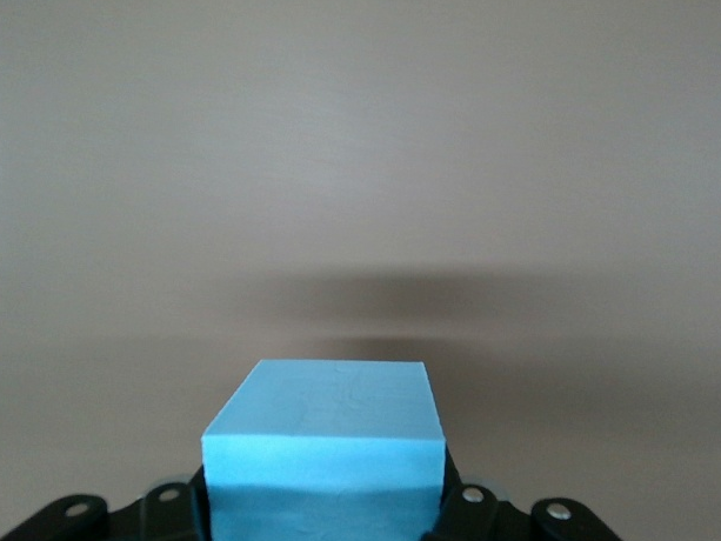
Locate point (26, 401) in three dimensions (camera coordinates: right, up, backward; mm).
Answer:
(-215, -85, -291)

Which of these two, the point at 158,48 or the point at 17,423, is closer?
the point at 158,48

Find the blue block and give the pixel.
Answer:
(322, 443)

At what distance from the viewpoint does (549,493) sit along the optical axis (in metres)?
0.293

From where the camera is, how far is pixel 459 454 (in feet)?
0.949

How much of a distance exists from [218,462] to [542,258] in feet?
0.715

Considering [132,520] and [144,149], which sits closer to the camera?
[132,520]

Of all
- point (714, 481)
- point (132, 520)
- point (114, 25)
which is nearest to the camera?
point (132, 520)

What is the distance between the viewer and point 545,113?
10.19 inches

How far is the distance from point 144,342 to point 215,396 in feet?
0.184

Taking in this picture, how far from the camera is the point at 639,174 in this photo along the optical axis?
0.262 meters

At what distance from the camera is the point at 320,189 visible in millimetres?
268

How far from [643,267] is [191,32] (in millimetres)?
296

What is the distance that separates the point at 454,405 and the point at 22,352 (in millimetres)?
275

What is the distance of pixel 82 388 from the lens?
0.289 m

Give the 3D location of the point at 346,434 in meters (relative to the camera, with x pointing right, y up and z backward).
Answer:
(-0.004, -0.044, -0.121)

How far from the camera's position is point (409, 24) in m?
0.254

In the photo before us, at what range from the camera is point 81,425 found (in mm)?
293
